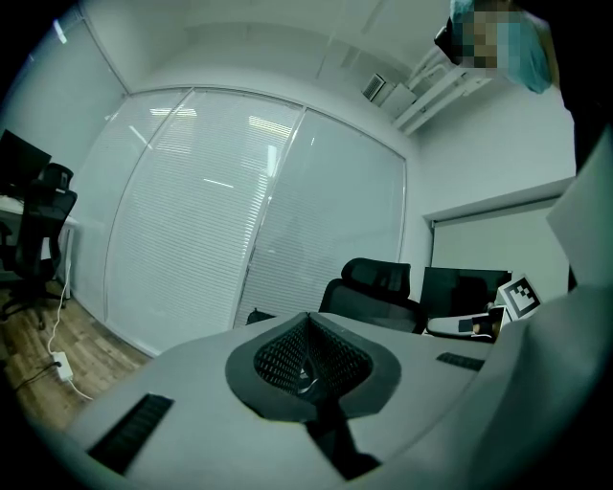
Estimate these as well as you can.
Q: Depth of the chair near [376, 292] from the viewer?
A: 62.5 centimetres
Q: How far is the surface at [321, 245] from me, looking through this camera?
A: 103.3 centimetres
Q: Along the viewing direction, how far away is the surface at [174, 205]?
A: 77.3 centimetres
